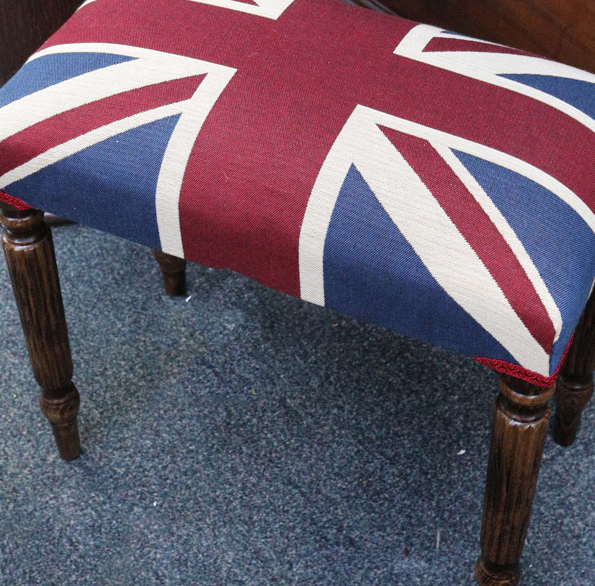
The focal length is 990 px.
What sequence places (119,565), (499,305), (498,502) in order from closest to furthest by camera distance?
(499,305)
(498,502)
(119,565)

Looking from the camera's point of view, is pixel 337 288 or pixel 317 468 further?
pixel 317 468

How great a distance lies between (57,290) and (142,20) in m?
0.23

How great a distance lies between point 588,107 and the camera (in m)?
0.70

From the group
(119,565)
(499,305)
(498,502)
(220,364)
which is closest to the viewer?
(499,305)

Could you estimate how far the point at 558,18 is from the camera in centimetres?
91

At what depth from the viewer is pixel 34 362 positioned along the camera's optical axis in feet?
2.91

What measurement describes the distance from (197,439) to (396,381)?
0.22 meters

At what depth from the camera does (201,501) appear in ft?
3.14

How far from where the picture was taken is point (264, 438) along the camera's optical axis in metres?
1.01

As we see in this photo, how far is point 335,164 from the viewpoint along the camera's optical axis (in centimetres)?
66

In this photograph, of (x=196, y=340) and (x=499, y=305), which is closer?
(x=499, y=305)

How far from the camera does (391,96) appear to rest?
70cm

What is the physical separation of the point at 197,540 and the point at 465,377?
332 mm

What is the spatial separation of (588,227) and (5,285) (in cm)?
74

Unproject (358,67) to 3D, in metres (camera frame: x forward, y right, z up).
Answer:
(0.72, 0.04, 0.16)

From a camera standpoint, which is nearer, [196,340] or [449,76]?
[449,76]

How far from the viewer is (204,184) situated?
2.21 feet

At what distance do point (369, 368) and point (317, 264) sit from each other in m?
0.42

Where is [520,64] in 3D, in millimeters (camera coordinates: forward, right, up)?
(731, 165, 169)

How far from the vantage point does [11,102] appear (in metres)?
0.73

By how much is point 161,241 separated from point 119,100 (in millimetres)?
104

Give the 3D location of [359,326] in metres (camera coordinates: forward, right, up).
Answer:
(1.11, 0.07, -0.04)
